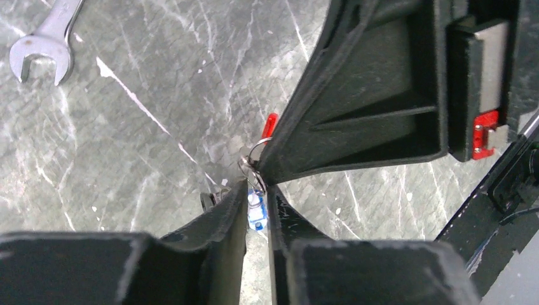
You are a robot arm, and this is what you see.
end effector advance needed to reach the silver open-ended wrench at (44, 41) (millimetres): 155
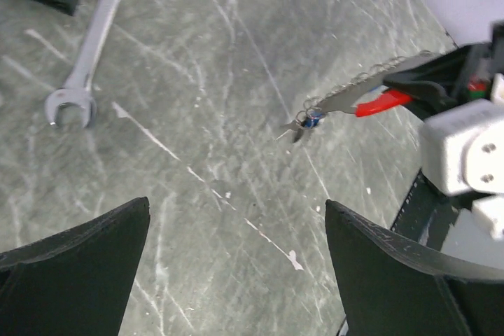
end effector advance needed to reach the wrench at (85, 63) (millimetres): 226
